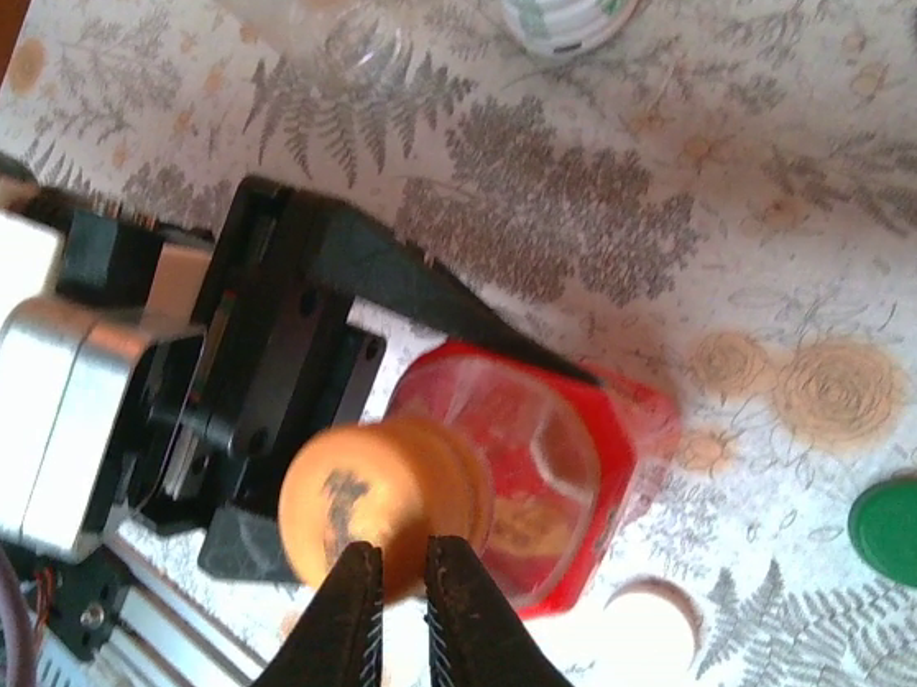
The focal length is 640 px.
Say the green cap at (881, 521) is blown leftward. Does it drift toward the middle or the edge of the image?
The middle
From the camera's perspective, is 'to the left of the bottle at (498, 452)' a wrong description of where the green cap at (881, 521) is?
Yes
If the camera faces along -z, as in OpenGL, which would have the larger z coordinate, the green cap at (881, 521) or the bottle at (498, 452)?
The bottle
